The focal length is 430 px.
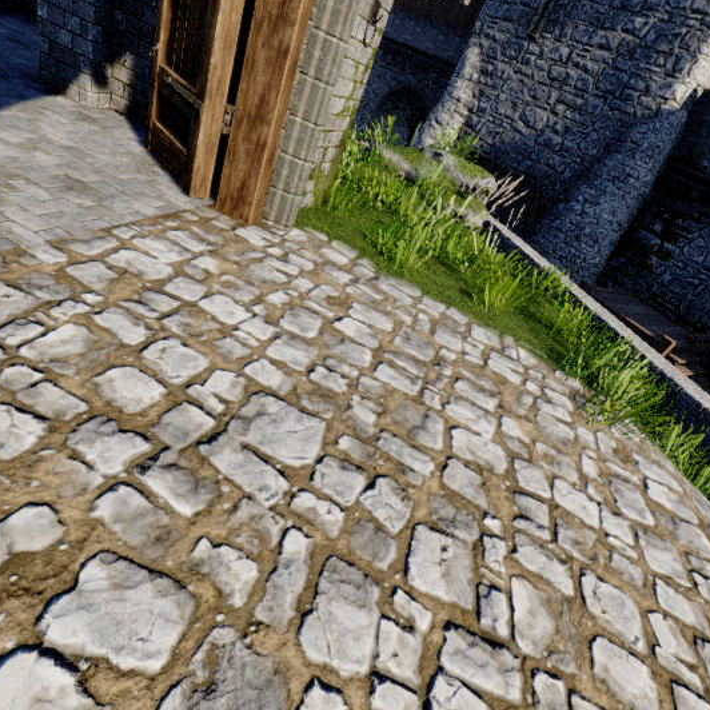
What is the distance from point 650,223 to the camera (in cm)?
1651

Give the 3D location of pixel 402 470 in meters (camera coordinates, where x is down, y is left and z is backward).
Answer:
(0.67, -0.28, -2.52)

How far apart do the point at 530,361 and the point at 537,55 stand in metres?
18.7

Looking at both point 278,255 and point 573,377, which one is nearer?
point 278,255

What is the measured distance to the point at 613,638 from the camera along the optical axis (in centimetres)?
213

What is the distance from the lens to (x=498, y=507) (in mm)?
2549

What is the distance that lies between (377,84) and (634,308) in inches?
887

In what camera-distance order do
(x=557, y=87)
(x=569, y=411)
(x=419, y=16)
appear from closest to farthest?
(x=569, y=411) → (x=557, y=87) → (x=419, y=16)

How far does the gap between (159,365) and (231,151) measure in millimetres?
2659

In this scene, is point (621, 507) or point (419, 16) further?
point (419, 16)

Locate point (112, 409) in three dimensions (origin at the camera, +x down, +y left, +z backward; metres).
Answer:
(0.26, 1.18, -2.16)

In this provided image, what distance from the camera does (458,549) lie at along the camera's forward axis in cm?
223

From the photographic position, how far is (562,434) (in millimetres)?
3446

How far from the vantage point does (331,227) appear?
5200mm

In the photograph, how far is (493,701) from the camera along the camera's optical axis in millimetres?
1759

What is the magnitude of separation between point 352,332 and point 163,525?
2.06 m

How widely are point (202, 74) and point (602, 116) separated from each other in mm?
17334

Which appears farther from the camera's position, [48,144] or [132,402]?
[48,144]

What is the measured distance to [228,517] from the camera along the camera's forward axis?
6.37ft

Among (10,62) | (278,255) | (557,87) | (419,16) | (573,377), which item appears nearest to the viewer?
(278,255)

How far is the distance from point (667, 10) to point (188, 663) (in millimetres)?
20954

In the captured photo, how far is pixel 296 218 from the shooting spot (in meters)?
5.02

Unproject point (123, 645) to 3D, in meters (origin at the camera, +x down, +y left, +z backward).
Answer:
(0.95, 0.76, -1.48)
